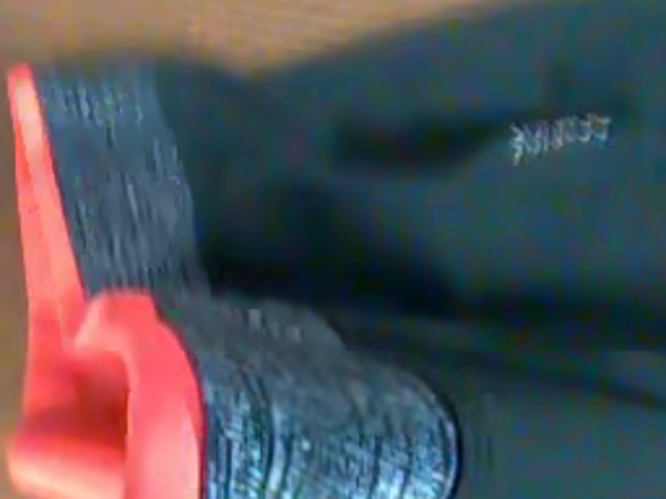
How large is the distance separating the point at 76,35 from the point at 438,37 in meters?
0.127

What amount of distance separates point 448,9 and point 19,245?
17.8cm

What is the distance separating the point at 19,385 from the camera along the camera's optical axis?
0.254 metres

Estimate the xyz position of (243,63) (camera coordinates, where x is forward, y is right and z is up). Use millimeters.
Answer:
(302, -33, 65)

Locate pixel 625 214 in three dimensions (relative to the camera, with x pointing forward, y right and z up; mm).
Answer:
(305, 96, 11)

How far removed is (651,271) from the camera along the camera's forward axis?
11.96 inches

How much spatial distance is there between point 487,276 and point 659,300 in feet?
0.201

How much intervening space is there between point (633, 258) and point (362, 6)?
0.129 metres

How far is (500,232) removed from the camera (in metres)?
0.291

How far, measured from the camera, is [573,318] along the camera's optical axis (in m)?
0.292

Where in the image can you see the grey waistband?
(326, 450)

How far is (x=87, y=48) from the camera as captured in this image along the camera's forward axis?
0.290m

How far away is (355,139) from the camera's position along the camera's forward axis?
292mm

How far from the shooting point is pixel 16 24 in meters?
0.286

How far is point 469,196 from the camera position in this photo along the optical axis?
28.9 cm
